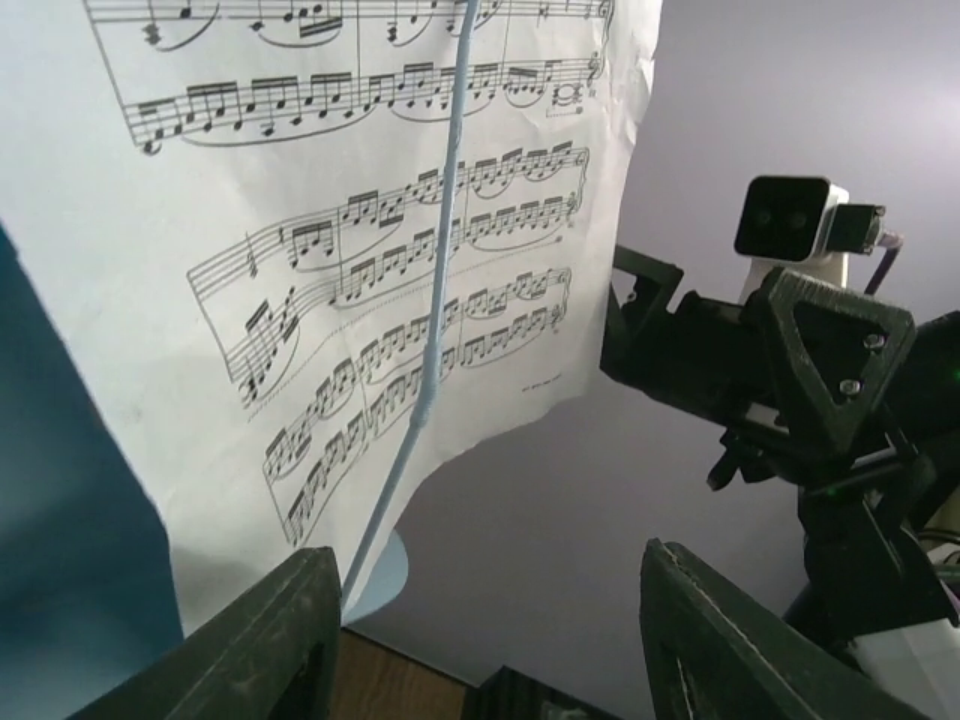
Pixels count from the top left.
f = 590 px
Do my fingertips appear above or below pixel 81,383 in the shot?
Below
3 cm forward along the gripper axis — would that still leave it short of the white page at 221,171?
Yes
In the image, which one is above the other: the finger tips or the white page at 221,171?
The white page at 221,171
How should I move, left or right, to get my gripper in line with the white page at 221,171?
left
